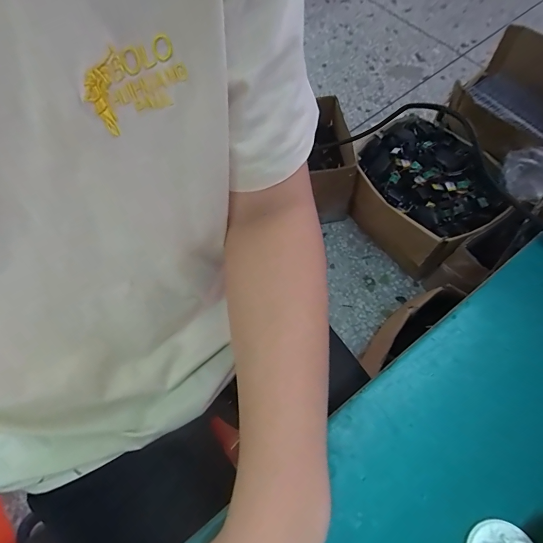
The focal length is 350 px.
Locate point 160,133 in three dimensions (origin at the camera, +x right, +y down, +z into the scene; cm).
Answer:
(-5.9, -7.3, 18.5)

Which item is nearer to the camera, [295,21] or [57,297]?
[295,21]

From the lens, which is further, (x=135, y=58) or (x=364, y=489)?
(x=364, y=489)

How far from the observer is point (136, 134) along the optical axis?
0.177m

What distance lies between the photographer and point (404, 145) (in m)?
0.956

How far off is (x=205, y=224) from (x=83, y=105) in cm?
11.3

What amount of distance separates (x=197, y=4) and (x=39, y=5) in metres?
0.061

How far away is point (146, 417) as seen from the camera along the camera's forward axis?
32.0 cm

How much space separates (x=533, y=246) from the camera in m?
0.276

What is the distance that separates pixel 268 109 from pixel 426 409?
0.217m

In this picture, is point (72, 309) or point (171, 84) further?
point (72, 309)

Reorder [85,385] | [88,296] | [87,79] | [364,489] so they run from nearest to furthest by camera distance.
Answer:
[87,79] < [364,489] < [88,296] < [85,385]

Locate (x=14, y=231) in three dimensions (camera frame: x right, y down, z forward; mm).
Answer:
(-132, -20, 180)

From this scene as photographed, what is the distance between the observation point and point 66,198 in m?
0.183

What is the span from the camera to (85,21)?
135mm

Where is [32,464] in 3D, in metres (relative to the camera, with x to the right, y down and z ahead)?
(-0.218, 0.177, 0.319)

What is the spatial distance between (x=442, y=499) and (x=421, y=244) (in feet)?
2.557

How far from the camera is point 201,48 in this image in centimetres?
16.4

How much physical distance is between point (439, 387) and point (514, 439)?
0.180ft

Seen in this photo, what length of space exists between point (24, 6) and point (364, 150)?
1010mm

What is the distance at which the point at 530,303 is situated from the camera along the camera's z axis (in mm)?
255

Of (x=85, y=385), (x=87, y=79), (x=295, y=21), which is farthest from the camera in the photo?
(x=85, y=385)

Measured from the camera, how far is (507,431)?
230 mm
